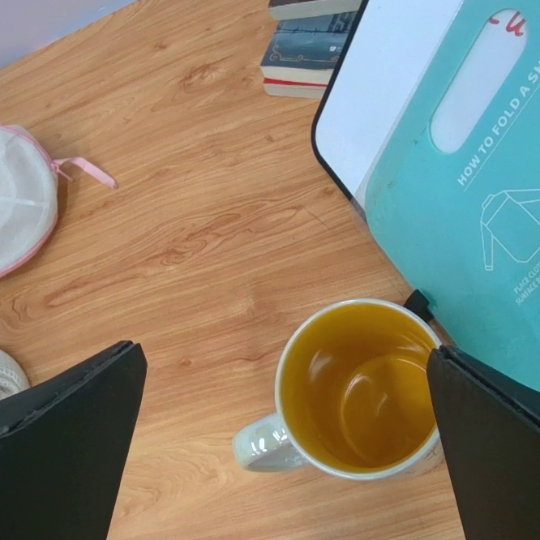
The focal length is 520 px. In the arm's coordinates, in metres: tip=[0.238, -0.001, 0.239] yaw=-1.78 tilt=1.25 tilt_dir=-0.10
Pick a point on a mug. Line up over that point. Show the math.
Mug: at (351, 424)
Going straight down, the gripper lands at: (393, 425)
Error right in the image ~ -0.028 m
Error up in the image ~ 0.002 m
Image right, in the arm's axes = (cos(yaw), sin(yaw)) = (cos(-1.78), sin(-1.78)) = (-0.208, -0.978)
Image up, in the arm's axes = (-sin(yaw), cos(yaw)) = (0.978, -0.208)
Move = error right * image right + error up * image up = -0.028 * (-0.208, -0.978) + 0.002 * (0.978, -0.208) = (0.008, 0.027) m
Goal = tip + move = (0.238, -0.001) + (0.008, 0.027) = (0.246, 0.026) m
Distance to move = sqrt(0.008**2 + 0.027**2) = 0.028 m
Lined up to begin with (within 0.02 m)? 0.028 >= 0.02, so no
